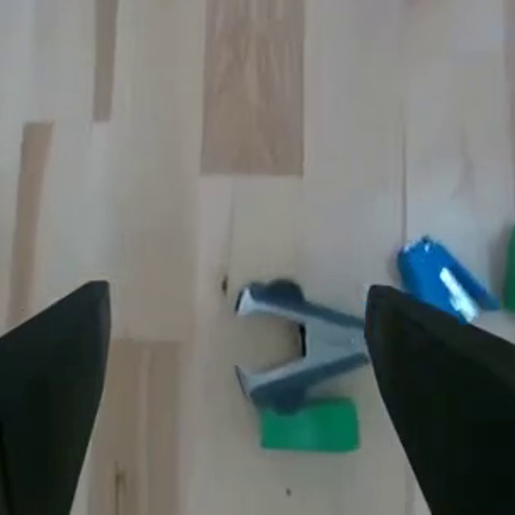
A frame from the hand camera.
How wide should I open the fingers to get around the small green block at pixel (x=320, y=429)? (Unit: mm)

18 millimetres.

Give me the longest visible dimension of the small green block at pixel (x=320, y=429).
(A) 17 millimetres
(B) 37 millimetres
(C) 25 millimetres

(B)

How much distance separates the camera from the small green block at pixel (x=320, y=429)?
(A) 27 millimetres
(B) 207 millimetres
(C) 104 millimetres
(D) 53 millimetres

(B)

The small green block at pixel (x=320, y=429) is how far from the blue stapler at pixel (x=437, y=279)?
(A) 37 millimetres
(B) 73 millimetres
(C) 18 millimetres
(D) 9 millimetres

(B)

